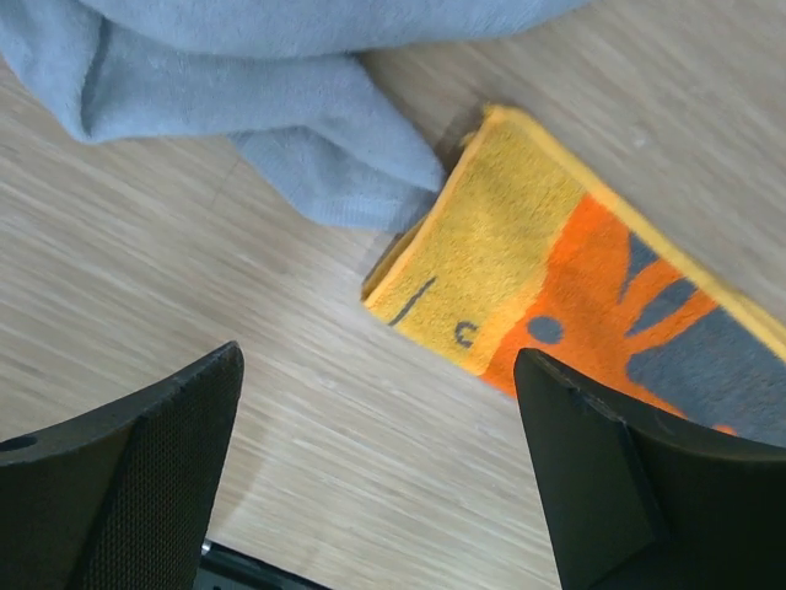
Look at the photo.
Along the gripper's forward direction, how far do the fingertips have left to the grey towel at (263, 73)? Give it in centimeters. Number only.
11.7
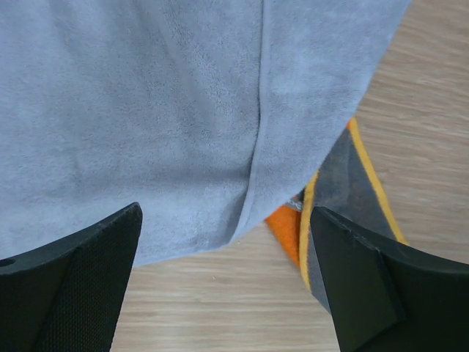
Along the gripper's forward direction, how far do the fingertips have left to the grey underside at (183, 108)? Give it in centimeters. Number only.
11.7
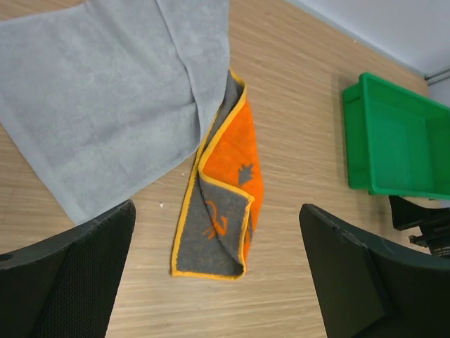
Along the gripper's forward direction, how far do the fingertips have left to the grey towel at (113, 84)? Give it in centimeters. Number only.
23.7
